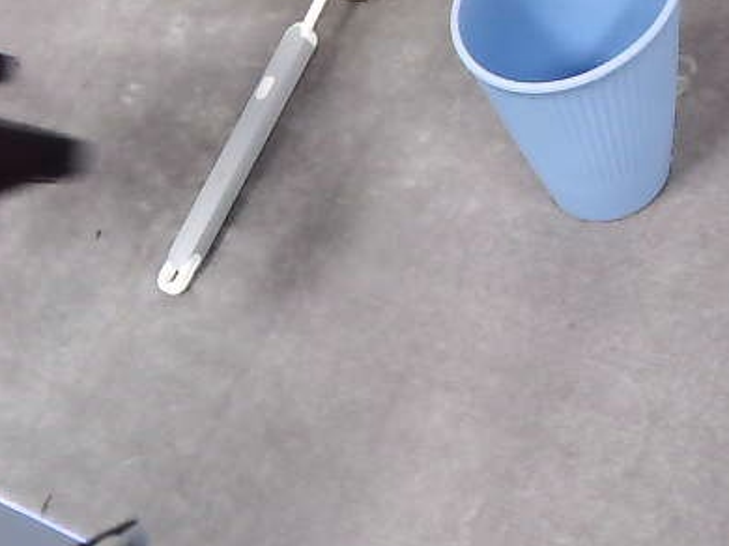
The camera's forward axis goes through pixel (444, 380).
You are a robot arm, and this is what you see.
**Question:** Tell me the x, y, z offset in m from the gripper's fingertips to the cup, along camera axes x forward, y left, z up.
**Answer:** (0.207, -0.049, 0.172)

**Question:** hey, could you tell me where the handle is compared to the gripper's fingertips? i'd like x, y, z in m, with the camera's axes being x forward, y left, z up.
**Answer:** (0.320, 0.107, 0.153)

